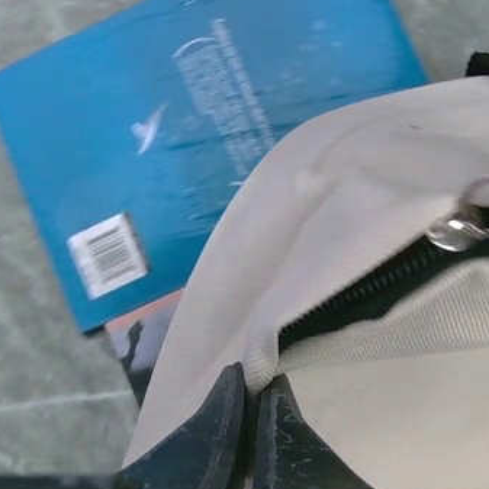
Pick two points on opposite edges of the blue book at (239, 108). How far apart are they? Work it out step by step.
Physical size: about 21.4 cm
Edges: (31, 208), (403, 30)
Apparent size = sqrt((403 - 31)^2 + (208 - 30)^2) = 412 px
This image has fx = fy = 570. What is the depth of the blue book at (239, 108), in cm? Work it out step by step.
Depth = focal length * physical size / apparent size = 570 * 21.4 / 412 = 29.6 cm
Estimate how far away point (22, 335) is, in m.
0.32
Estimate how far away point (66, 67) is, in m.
0.30
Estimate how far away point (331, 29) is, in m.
0.29
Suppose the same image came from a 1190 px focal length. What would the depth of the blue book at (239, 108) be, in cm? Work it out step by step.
Depth = focal length * physical size / apparent size = 1190 * 21.4 / 412 = 61.8 cm
